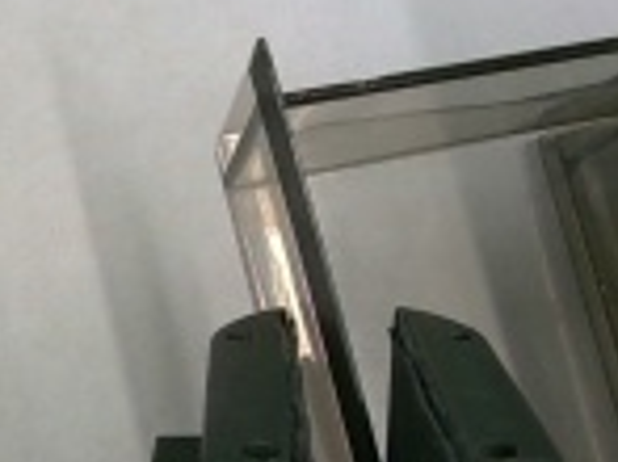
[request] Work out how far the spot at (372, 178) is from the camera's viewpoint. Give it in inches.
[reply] Around 6.6 inches.
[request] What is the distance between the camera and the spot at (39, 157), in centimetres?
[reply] Around 15.0 centimetres.
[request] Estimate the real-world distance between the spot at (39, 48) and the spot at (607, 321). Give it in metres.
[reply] Around 0.111 metres.
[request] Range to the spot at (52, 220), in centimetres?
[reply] Around 14.8 centimetres.
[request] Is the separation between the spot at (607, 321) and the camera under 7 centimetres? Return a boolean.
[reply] False
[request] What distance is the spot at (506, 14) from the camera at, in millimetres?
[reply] Around 187 millimetres.
